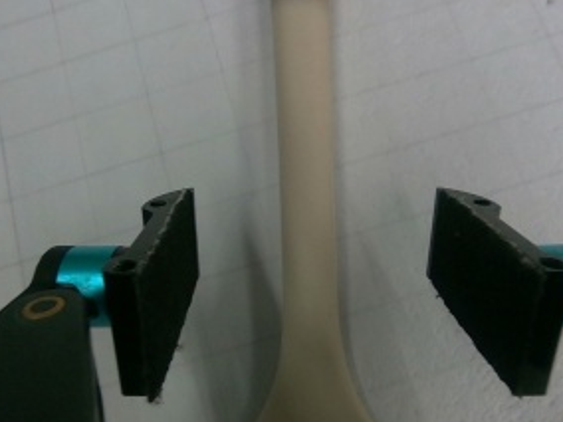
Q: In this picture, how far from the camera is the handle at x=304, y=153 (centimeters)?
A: The handle at x=304, y=153 sits about 12.0 cm away.
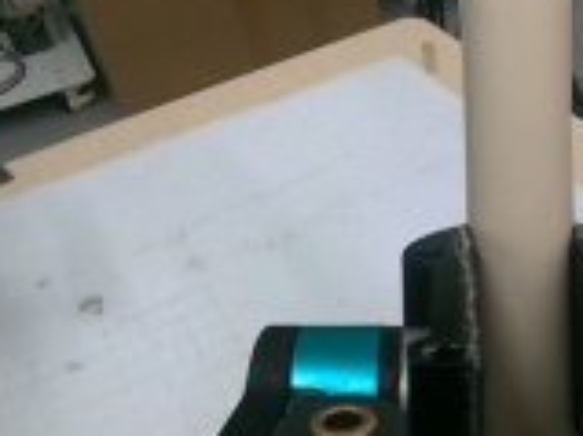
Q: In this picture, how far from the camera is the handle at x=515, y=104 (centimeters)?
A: The handle at x=515, y=104 sits about 9.7 cm away.
